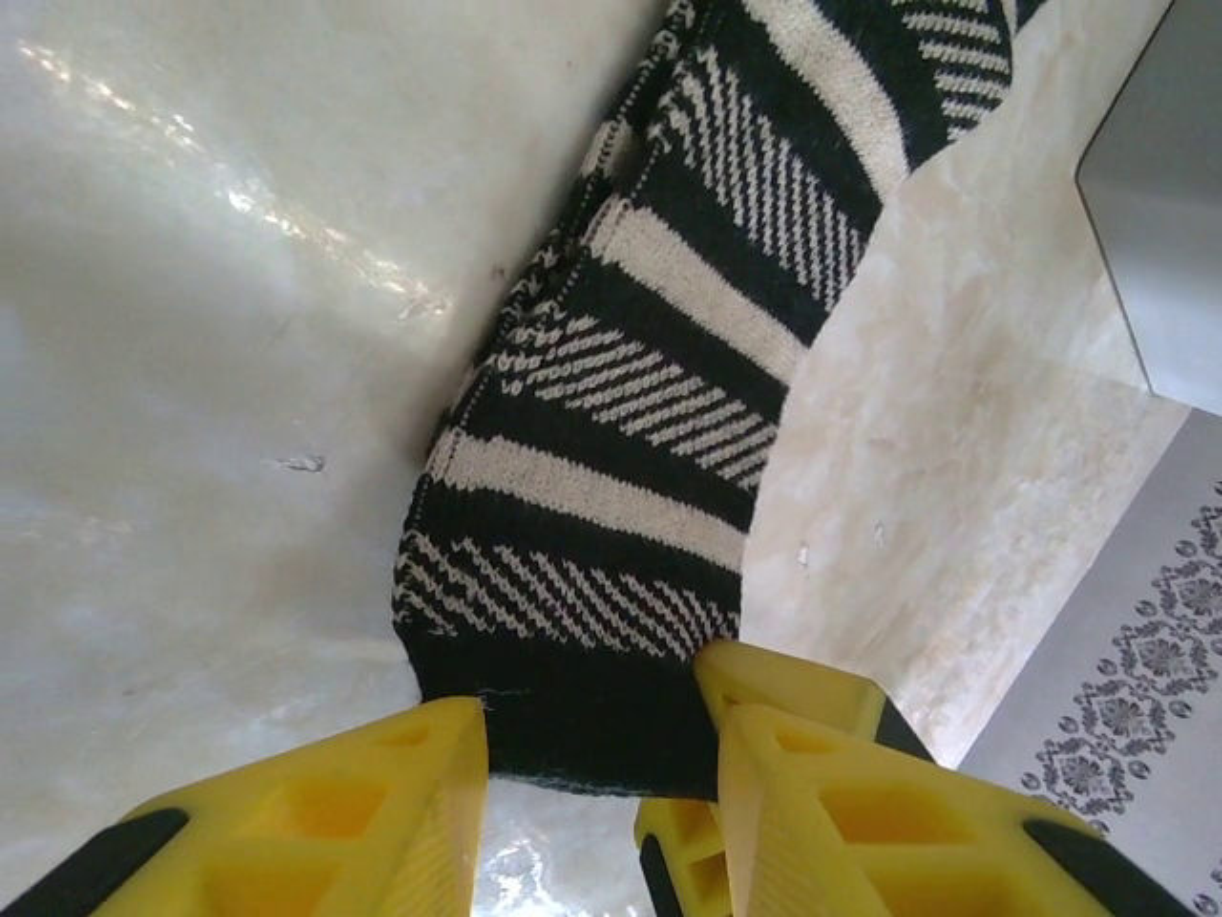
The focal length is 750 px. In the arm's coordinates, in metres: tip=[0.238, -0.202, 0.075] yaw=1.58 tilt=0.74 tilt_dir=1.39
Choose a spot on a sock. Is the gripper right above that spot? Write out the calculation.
Sock: at (566, 572)
Spot straight below the gripper: (405, 546)
Offset right in the image ≈ 0.025 m
Offset up in the image ≈ -0.011 m
Image right, in the arm's axes = (cos(yaw), sin(yaw)) = (cos(1.58), sin(1.58)) = (-0.009, 1.000)
Image up, in the arm's axes = (-sin(yaw), cos(yaw)) = (-1.000, -0.009)
Move = offset right × image right + offset up × image up = 0.025 × (-0.009, 1.000) + (-0.011) × (-1.000, -0.009) = (0.011, 0.025) m
Target = tip + move = (0.238, -0.202) + (0.011, 0.025) = (0.249, -0.177) m
Distance to move = √(0.011² + 0.025²) = 0.027 m
Lined up (within 0.02 m)? 0.027 ≥ 0.02, so no
